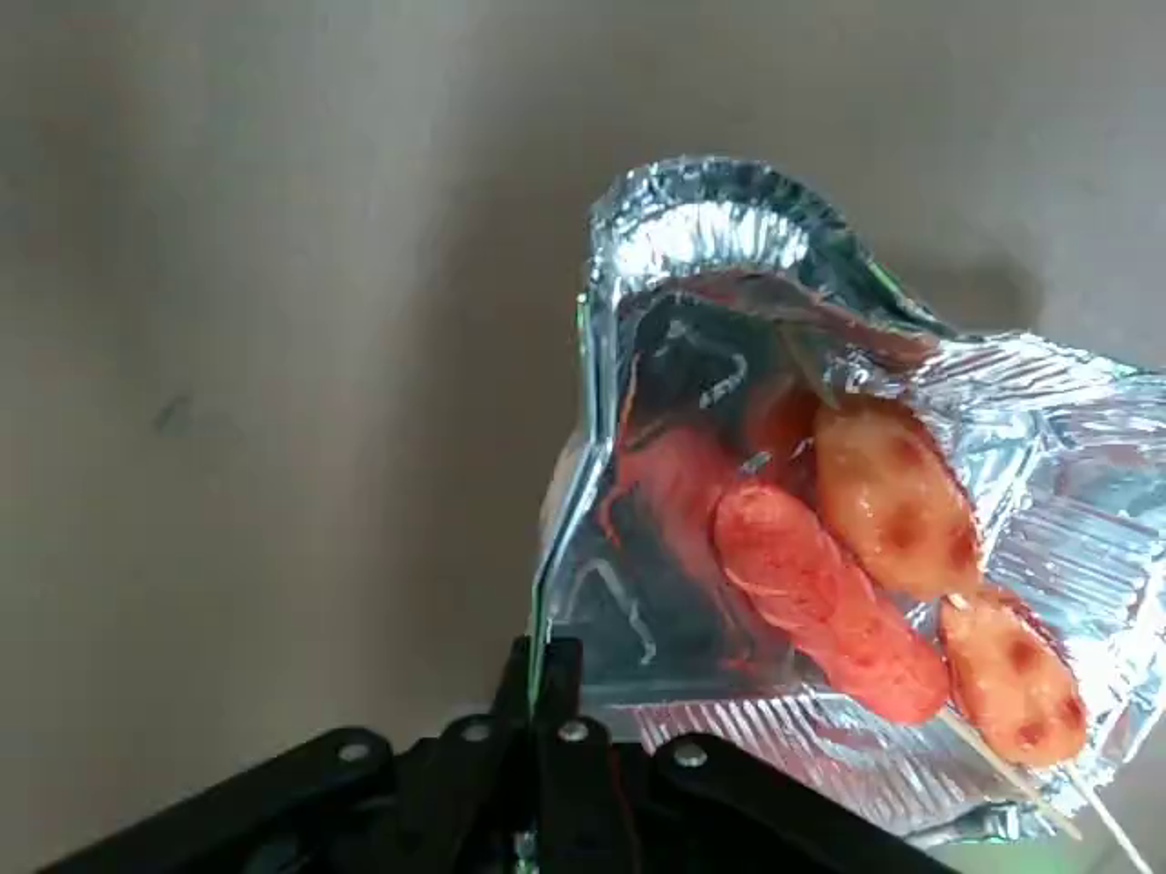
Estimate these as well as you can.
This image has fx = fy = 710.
[request] What is the true length of the red-orange ingredients at pixel (828,574), not its size in pixels? Roughly is fine. Use a full sentence.
[reply] From one end to the other, the red-orange ingredients at pixel (828,574) is roughly 7 centimeters.
[request] Test: the red-orange ingredients at pixel (828,574) width greater than 5.2 centimeters? (Y/N)
[reply] N
[request] What is the distance between the crinkled pan at pixel (720,255) and the red-orange ingredients at pixel (828,574), measured point to point? Roughly is fine. Use a full sentence.
[reply] In the real scene, the crinkled pan at pixel (720,255) and the red-orange ingredients at pixel (828,574) are separated by 8 centimeters, point to point.
[request] How far into the scene is the crinkled pan at pixel (720,255), counting from the camera? Roughly is fine. Use a full sentence.
[reply] The crinkled pan at pixel (720,255) is at a depth of 15 centimeters.
[request] Give me the range from the camera to the red-orange ingredients at pixel (828,574). Roughly is fine. Use a full sentence.
[reply] The camera sees the red-orange ingredients at pixel (828,574) at a depth of 16 centimeters.
